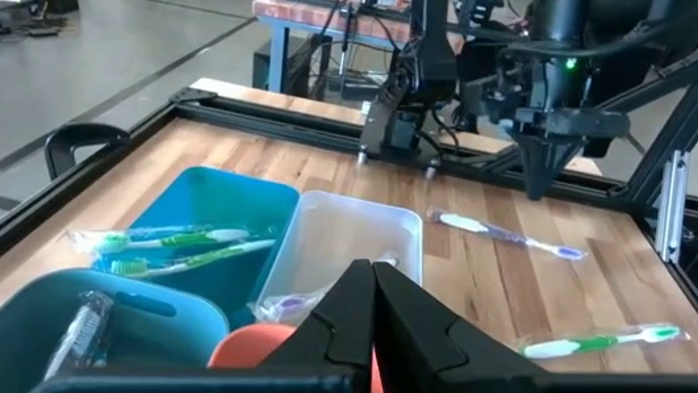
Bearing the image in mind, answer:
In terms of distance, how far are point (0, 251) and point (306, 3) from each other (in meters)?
1.490

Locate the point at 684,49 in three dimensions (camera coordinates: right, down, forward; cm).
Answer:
(26.9, -11.8, 35.5)

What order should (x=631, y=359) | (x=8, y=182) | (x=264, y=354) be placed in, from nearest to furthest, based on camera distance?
(x=264, y=354) < (x=631, y=359) < (x=8, y=182)

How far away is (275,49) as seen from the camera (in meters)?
1.669

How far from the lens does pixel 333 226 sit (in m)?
0.470

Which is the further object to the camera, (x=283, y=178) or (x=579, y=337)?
(x=283, y=178)

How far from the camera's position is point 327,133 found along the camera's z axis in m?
0.685

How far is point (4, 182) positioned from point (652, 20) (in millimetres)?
2269

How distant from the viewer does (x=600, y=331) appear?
1.438 feet

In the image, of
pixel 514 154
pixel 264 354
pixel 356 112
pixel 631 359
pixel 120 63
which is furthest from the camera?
pixel 120 63

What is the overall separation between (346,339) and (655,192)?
71.6 centimetres

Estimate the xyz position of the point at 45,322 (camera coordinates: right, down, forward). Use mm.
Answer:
(-214, 89, 285)

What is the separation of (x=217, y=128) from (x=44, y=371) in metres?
0.453

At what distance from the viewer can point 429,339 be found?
0.066 m

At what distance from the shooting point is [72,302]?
29.4 centimetres

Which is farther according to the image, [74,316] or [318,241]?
[318,241]

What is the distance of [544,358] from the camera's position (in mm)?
398

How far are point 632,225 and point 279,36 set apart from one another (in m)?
1.388

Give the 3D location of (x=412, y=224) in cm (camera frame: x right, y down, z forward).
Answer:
(6.5, 2.9, 44.4)

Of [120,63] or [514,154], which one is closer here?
[514,154]

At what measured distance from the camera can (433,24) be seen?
1.894 ft

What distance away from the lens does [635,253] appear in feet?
1.875

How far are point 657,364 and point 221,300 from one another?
424 mm
